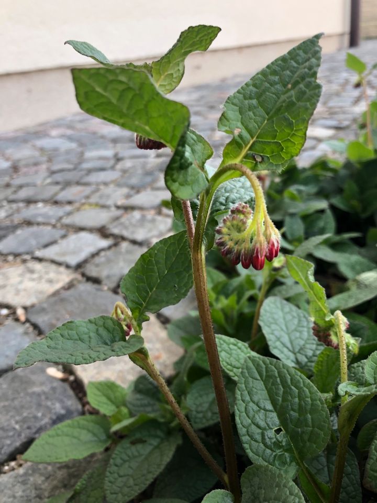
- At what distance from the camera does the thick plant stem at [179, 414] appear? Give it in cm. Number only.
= 35.8
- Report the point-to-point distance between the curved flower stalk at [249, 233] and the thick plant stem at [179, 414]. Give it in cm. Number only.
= 11.0
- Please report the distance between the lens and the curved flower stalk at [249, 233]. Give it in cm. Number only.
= 29.7
